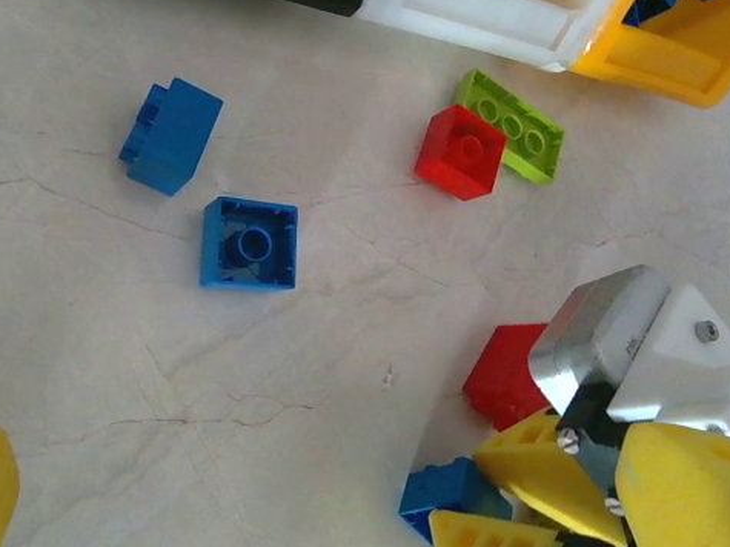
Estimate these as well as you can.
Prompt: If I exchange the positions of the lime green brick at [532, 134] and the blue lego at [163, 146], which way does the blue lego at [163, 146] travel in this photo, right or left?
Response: right

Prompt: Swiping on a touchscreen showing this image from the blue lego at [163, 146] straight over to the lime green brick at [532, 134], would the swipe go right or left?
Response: right

